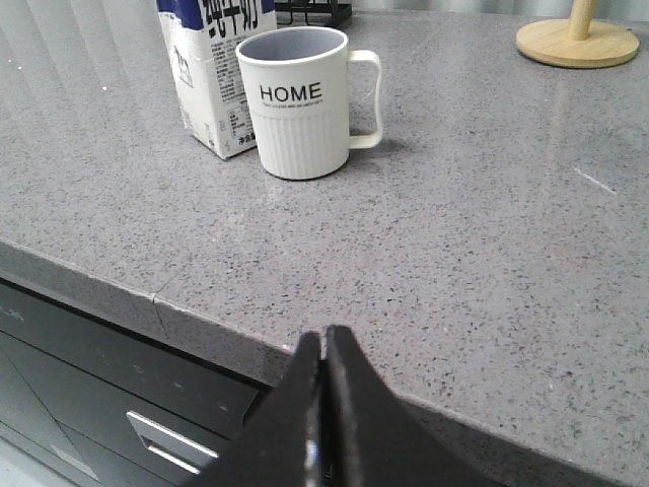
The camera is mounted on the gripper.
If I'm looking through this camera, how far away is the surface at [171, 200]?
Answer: 0.386m
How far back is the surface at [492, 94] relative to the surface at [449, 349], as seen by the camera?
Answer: 0.233m
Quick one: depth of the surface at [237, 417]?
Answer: 0.383m
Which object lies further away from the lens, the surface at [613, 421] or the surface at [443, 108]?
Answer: the surface at [443, 108]
